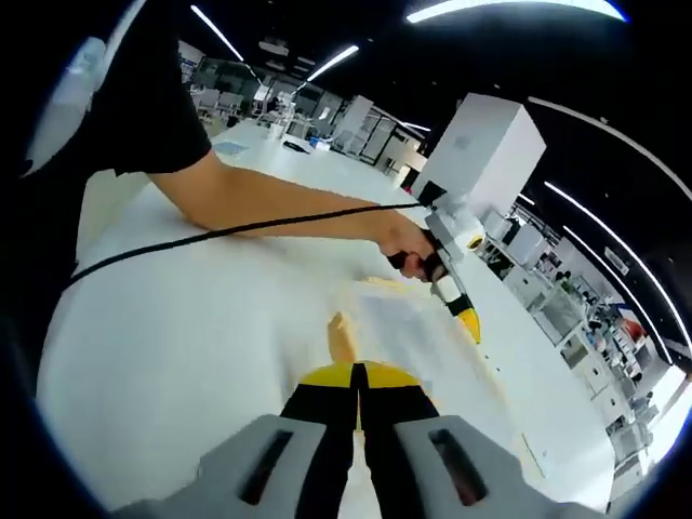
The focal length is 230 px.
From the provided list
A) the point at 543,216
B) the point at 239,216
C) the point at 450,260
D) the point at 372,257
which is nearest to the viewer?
the point at 239,216

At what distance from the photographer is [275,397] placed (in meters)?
0.16

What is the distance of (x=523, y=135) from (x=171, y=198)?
361.2 cm

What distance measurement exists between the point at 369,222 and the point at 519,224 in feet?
9.07

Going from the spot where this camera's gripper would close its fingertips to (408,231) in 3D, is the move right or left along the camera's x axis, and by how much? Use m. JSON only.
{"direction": "right", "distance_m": 0.056}

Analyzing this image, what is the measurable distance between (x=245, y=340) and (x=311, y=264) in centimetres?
16.6

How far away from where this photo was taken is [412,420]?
0.195 ft

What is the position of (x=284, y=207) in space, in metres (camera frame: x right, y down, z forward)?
(-0.094, -0.072, 0.276)

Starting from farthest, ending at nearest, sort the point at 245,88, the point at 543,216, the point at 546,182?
1. the point at 543,216
2. the point at 245,88
3. the point at 546,182

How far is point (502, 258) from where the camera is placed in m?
3.68

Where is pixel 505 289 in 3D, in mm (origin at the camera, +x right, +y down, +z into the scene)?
(598, 104, 792)

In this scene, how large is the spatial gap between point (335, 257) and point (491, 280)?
669 millimetres

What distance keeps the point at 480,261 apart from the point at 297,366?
3.156 ft

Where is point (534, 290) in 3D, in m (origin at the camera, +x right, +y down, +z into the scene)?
(1.689, 0.255, 1.711)

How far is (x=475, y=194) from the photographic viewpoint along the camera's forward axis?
8.353ft

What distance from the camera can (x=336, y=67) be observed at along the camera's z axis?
3957 mm

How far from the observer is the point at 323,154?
4.085 feet

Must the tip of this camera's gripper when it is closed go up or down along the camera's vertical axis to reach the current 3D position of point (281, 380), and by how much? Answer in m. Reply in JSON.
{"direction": "down", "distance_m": 0.046}

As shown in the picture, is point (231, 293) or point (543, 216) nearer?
point (231, 293)

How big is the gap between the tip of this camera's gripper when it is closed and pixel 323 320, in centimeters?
13.7

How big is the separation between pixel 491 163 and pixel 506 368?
2838 mm

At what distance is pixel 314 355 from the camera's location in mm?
212

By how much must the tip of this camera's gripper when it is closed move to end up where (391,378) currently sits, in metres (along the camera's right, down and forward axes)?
(0.003, -0.005, -0.037)

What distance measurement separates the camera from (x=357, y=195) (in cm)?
77.4

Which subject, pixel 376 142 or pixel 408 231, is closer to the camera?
pixel 408 231

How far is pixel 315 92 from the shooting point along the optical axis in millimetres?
4740

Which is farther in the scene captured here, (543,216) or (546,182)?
(543,216)
